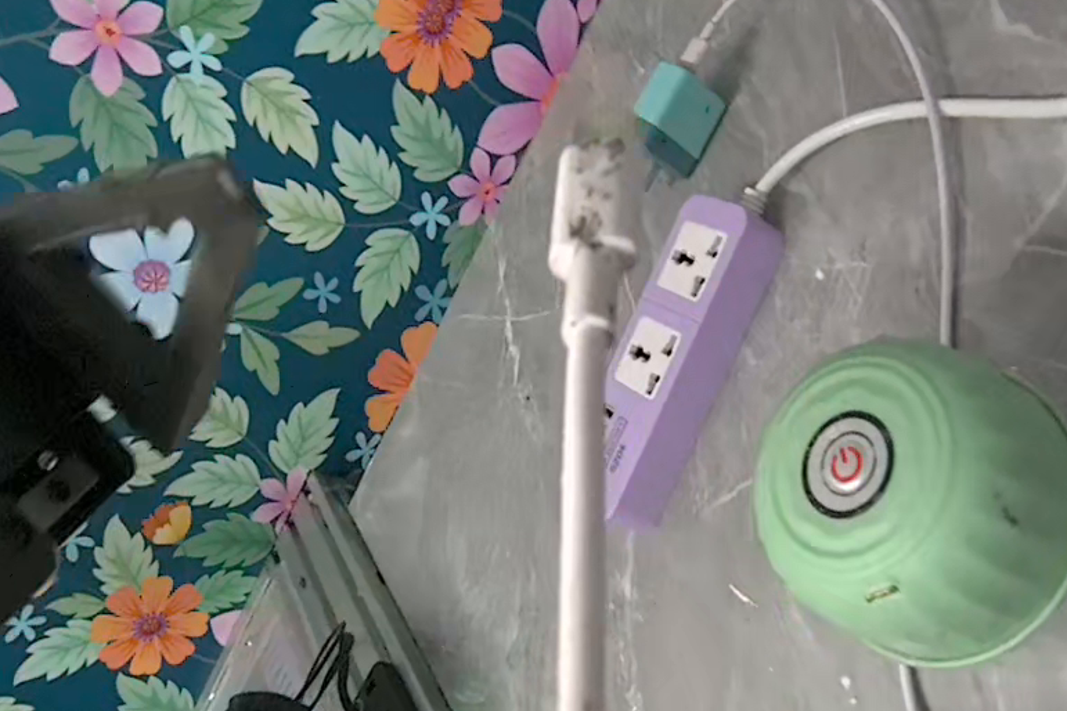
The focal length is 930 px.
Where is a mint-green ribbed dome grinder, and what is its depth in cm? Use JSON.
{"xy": [948, 530], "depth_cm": 24.4}
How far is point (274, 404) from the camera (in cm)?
75.5
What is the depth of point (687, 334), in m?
0.450
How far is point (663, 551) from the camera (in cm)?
46.3
